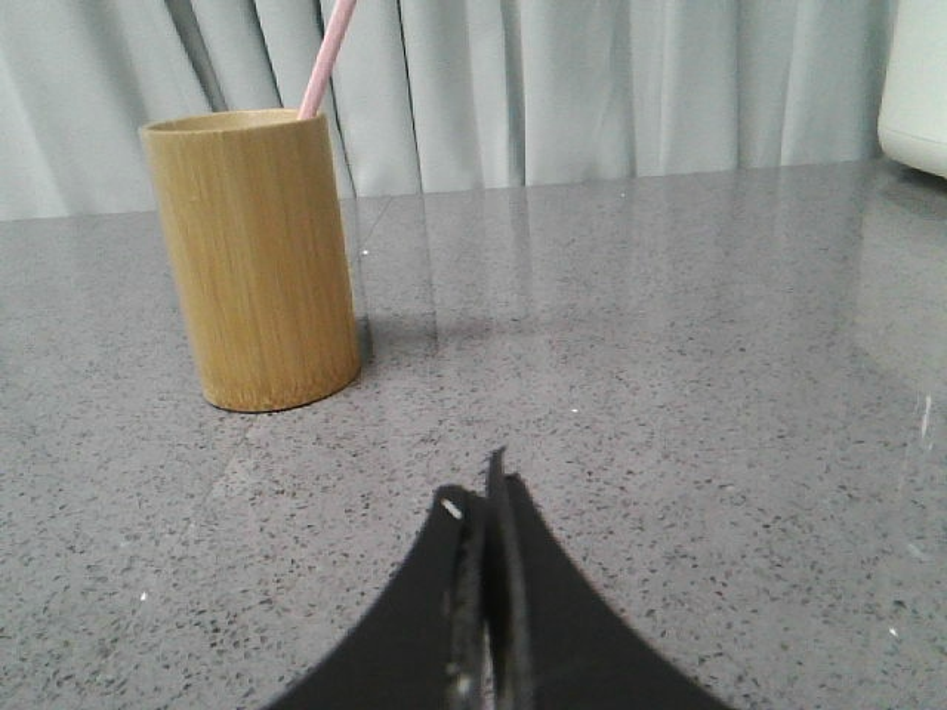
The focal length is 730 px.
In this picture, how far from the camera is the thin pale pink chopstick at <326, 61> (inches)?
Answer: Looking through the camera, the thin pale pink chopstick at <326, 61> is about 12.6 in away.
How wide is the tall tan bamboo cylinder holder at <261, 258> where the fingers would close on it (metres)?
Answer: The breadth of the tall tan bamboo cylinder holder at <261, 258> is about 0.077 m.
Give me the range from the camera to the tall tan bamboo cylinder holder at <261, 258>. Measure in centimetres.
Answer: The camera is separated from the tall tan bamboo cylinder holder at <261, 258> by 31.9 cm.
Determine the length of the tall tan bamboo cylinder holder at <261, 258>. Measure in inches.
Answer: The overall length of the tall tan bamboo cylinder holder at <261, 258> works out to 5.9 in.
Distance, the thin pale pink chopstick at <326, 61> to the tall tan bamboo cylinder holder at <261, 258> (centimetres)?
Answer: The estimated distance from the tall tan bamboo cylinder holder at <261, 258> to the thin pale pink chopstick at <326, 61> is 9.0 cm.
